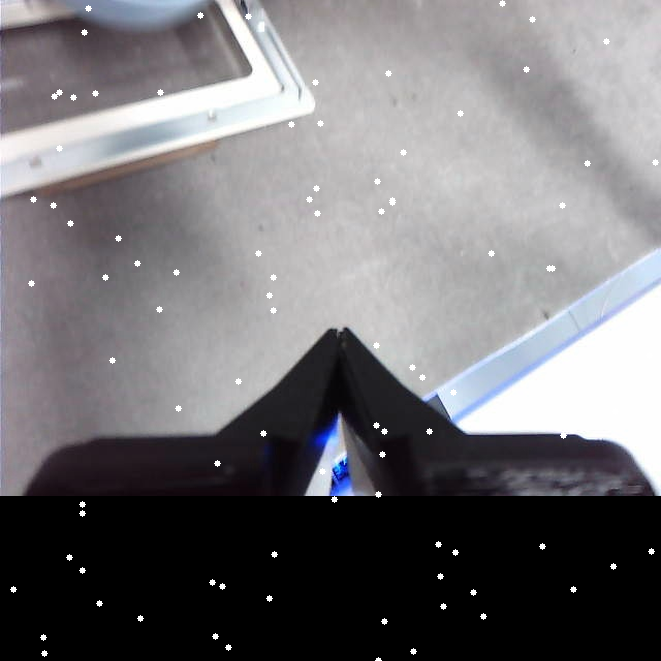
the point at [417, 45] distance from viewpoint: 0.51m
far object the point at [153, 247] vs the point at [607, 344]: the point at [607, 344]
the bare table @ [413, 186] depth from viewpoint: 0.45m
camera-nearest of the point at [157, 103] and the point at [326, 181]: the point at [157, 103]
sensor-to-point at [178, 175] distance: 0.38m
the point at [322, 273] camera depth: 0.39m
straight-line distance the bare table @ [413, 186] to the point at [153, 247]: 0.24m
